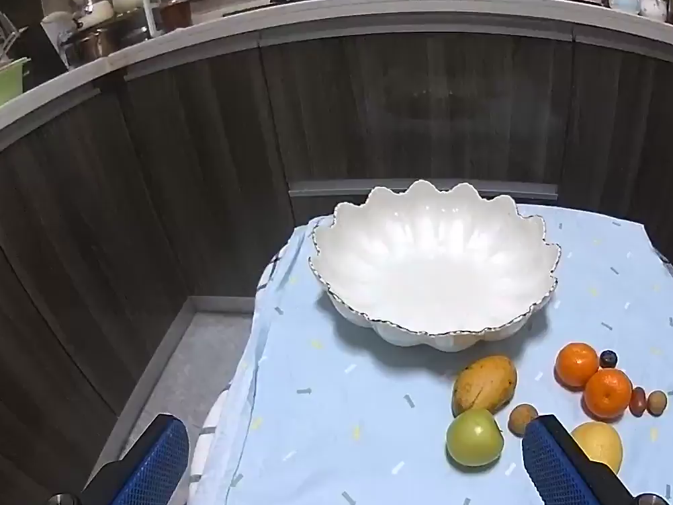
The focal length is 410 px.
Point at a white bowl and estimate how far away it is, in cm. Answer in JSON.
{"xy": [434, 261], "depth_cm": 52.8}
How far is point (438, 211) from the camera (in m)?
0.56
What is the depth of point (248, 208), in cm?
93.6
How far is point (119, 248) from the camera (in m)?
0.85
